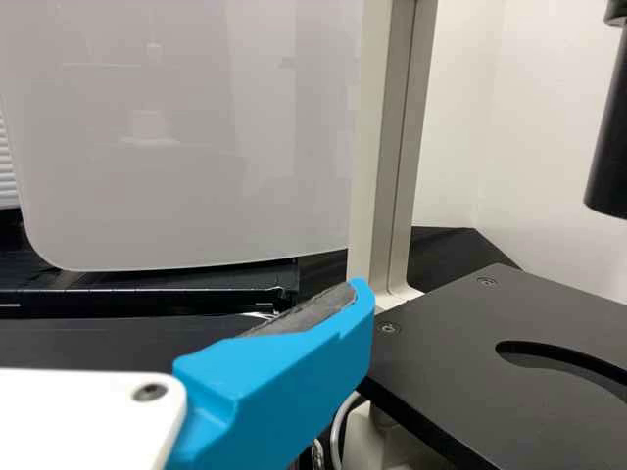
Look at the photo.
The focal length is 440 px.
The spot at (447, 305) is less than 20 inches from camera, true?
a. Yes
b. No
a
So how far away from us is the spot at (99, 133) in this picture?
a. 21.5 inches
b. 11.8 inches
b
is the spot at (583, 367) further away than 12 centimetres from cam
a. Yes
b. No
a
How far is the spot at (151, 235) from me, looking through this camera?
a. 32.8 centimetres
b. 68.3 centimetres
a
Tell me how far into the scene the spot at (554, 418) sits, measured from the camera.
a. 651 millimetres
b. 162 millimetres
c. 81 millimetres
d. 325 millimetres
b
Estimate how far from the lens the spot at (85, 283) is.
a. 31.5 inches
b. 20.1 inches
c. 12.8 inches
c
